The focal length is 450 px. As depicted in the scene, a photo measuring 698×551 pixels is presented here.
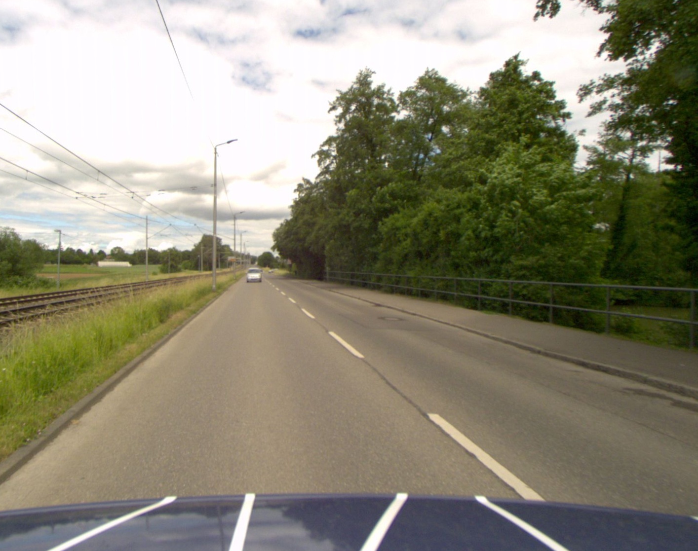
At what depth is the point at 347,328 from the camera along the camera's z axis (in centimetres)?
1230

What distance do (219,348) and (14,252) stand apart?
59.9 meters

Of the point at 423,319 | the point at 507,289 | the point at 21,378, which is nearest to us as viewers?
the point at 21,378

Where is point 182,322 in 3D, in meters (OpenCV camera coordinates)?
(-4.88, 1.39, 12.43)

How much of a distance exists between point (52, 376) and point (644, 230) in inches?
2046

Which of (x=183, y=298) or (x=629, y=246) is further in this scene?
(x=629, y=246)

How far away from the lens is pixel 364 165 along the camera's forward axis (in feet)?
109

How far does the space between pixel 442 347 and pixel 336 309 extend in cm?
797

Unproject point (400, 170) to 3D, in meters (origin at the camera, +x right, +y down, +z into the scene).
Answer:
(3.76, -8.52, 38.34)

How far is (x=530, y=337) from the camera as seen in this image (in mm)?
11849

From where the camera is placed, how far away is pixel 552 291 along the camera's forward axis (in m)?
13.4

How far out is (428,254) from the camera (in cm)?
2425

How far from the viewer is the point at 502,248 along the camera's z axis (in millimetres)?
17595

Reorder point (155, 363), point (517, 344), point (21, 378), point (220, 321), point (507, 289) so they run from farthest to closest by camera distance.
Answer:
1. point (507, 289)
2. point (220, 321)
3. point (517, 344)
4. point (155, 363)
5. point (21, 378)

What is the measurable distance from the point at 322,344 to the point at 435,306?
35.1 feet

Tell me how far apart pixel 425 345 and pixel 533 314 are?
6.72 metres

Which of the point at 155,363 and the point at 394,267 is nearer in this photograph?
the point at 155,363

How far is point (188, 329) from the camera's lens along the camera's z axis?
11.8 m

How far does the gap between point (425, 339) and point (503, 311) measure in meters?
6.43

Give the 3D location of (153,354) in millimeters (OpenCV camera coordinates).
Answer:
(-3699, 1505, 7934)

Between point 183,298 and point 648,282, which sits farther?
point 648,282

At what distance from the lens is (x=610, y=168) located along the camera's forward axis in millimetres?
49852

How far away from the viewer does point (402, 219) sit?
26.4 metres
